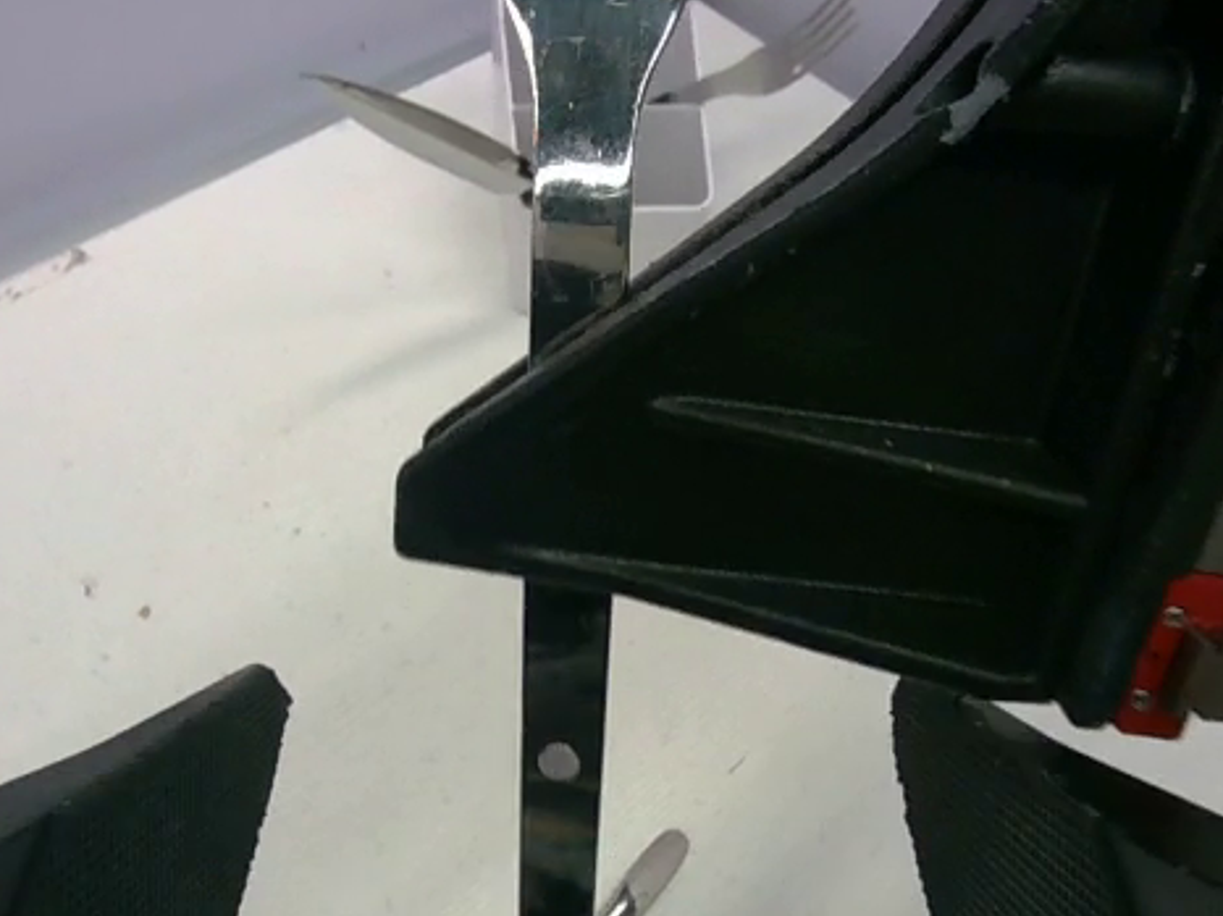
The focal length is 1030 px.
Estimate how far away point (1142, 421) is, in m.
0.101
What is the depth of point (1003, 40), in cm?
9.1
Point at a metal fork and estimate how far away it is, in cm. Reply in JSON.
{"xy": [807, 45], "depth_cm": 45.7}
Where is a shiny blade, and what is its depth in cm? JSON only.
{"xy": [415, 129], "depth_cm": 41.5}
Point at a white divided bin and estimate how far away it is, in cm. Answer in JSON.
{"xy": [673, 145], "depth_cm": 50.6}
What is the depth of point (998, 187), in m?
0.102
